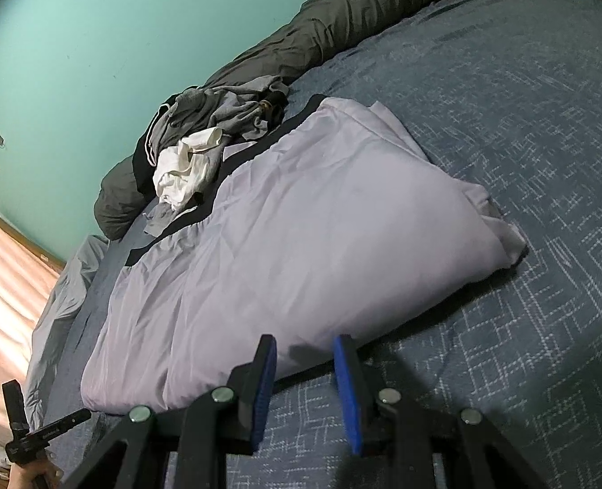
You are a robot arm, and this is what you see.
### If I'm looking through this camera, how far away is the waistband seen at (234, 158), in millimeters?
369 mm

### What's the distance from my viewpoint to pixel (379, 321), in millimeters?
122 mm

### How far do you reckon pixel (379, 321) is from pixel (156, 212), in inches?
24.1 in

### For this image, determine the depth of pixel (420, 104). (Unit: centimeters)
26.0 cm

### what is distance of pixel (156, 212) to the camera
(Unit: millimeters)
590 mm

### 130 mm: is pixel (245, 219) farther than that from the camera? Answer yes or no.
yes

